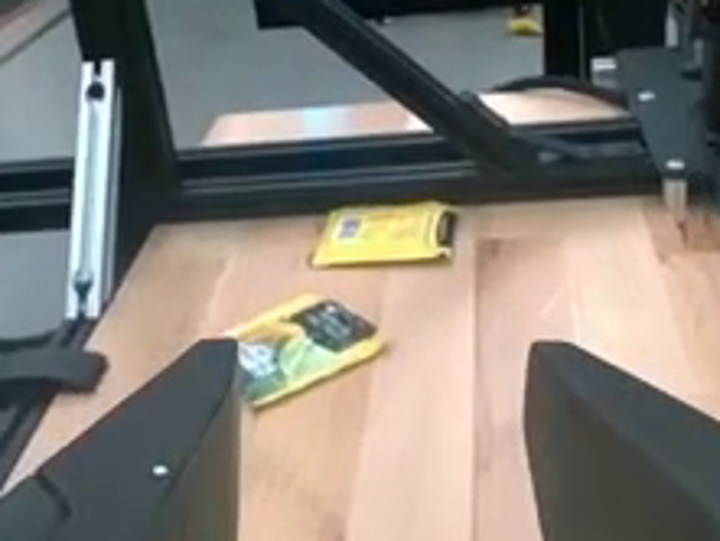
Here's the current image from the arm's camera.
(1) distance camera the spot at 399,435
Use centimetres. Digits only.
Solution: 44.7
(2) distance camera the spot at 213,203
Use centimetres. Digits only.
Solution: 64.7
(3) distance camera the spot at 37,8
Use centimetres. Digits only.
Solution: 460.5
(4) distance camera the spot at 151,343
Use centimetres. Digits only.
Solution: 53.1
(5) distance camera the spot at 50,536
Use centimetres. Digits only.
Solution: 6.4
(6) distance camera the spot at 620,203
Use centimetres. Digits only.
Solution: 60.6
